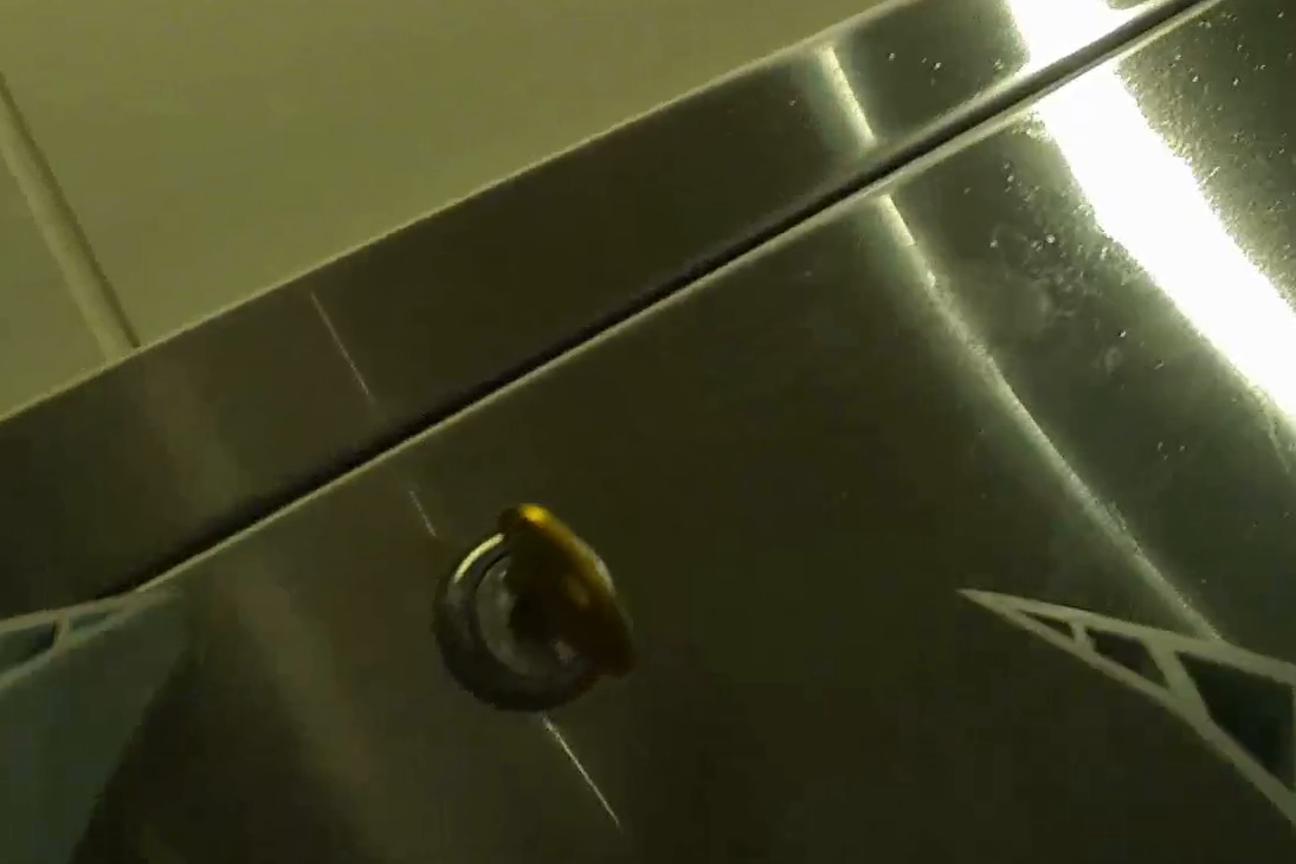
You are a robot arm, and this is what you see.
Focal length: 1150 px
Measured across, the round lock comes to 2.3 centimeters.
